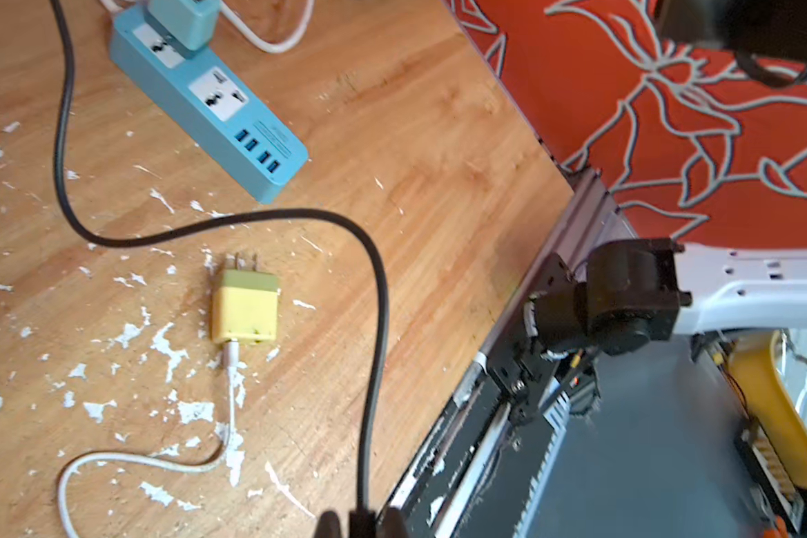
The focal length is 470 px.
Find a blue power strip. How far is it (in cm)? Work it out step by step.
Position in the image: (192, 86)
Edge pixels: (178, 124), (230, 71)
Apparent span = sqrt((230 - 178)**2 + (124 - 71)**2) = 74 px
Physical span ~ 5.5 cm
Depth = focal length * physical span / apparent span = 470 * 5.5 / 74 = 34.9 cm
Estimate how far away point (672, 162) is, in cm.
64.1
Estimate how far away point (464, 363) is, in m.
0.440
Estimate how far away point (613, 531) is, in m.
0.481
